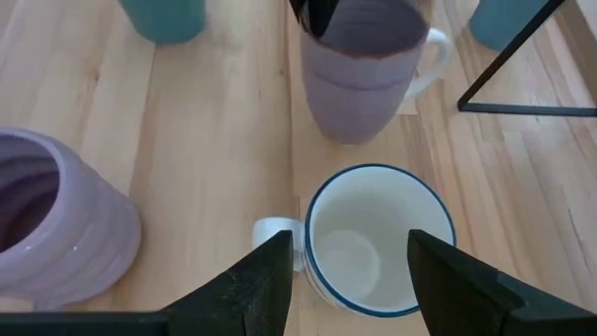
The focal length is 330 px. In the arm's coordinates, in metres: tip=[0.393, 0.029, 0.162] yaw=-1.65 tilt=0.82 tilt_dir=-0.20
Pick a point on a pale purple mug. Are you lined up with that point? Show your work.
Pale purple mug: at (68, 218)
Spot straight below the gripper: (325, 280)
Error right in the picture ≈ -0.132 m
Error up in the picture ≈ 0.026 m
Picture right, in the arm's axes = (cos(yaw), sin(yaw)) = (cos(-1.65), sin(-1.65)) = (-0.079, -0.997)
Picture up, in the arm's axes = (-sin(yaw), cos(yaw)) = (0.997, -0.079)
Move = error right · picture right + error up · picture up = -0.132 · (-0.079, -0.997) + 0.026 · (0.997, -0.079) = (0.036, 0.130) m
Goal = tip + move = (0.393, 0.029) + (0.036, 0.130) = (0.429, 0.159) m
Length of the move = √(0.036² + 0.130²) = 0.135 m
Lined up (within 0.02 m)? 0.135 ≥ 0.02, so no
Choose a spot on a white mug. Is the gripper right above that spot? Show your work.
White mug: at (373, 203)
Spot straight below the gripper: (325, 280)
Error right in the picture ≈ 0.038 m
Error up in the picture ≈ 0.059 m
Picture right, in the arm's axes = (cos(yaw), sin(yaw)) = (cos(-1.65), sin(-1.65)) = (-0.079, -0.997)
Picture up, in the arm's axes = (-sin(yaw), cos(yaw)) = (0.997, -0.079)
Move = error right · picture right + error up · picture up = 0.038 · (-0.079, -0.997) + 0.059 · (0.997, -0.079) = (0.056, -0.043) m
Goal = tip + move = (0.393, 0.029) + (0.056, -0.043) = (0.449, -0.014) m
Length of the move = √(0.056² + (-0.043)²) = 0.071 m
Lined up (within 0.02 m)? 0.071 ≥ 0.02, so no
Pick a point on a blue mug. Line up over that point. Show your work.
Blue mug: at (168, 20)
Spot straight below the gripper: (325, 280)
Error right in the picture ≈ -0.146 m
Error up in the picture ≈ 0.249 m
Picture right, in the arm's axes = (cos(yaw), sin(yaw)) = (cos(-1.65), sin(-1.65)) = (-0.079, -0.997)
Picture up, in the arm's axes = (-sin(yaw), cos(yaw)) = (0.997, -0.079)
Move = error right · picture right + error up · picture up = -0.146 · (-0.079, -0.997) + 0.249 · (0.997, -0.079) = (0.260, 0.126) m
Goal = tip + move = (0.393, 0.029) + (0.260, 0.126) = (0.653, 0.155) m
Length of the move = √(0.260² + 0.126²) = 0.289 m
Already lined up (within 0.02 m)? 0.289 ≥ 0.02, so no
